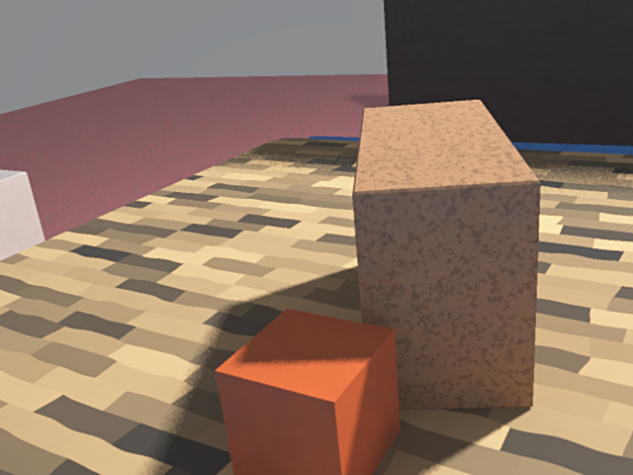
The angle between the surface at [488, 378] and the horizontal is 90°.
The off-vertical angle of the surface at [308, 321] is 90°.
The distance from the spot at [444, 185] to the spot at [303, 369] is 2.7 inches.
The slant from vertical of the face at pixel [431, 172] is 90°.
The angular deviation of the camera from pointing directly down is 68°.
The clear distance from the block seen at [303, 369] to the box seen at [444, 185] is 0.2 inches.
